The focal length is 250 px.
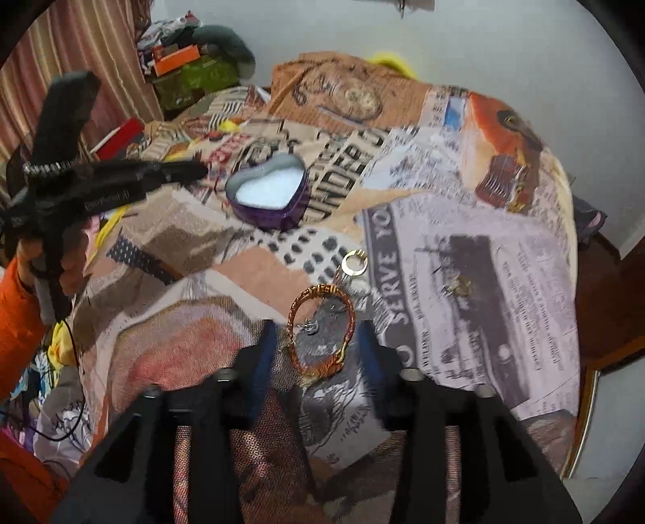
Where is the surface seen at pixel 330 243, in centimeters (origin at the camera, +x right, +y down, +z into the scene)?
(1.3, -1.9, 20.5)

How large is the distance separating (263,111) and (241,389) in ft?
1.897

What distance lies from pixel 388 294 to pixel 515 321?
0.132 metres

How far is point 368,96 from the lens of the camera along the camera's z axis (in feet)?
1.592

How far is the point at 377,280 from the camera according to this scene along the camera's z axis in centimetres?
19.1

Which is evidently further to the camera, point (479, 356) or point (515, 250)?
point (515, 250)

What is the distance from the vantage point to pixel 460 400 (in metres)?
0.060

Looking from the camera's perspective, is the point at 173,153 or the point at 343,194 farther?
the point at 173,153

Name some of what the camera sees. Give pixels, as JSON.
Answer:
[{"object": "orange-and-gold bangle", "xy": [322, 331]}, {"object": "gold ring", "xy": [354, 263]}]

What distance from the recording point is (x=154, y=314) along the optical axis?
172 mm

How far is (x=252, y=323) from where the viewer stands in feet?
0.533

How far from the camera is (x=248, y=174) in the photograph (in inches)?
11.50

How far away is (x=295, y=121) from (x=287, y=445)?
21.93 inches

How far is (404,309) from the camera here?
0.177m

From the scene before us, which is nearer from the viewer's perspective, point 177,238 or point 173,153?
point 177,238

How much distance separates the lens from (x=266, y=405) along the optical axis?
123 mm

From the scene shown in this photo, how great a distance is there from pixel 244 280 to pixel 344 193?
0.168 metres

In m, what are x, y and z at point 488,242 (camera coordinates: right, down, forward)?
(0.182, -0.025, 0.214)
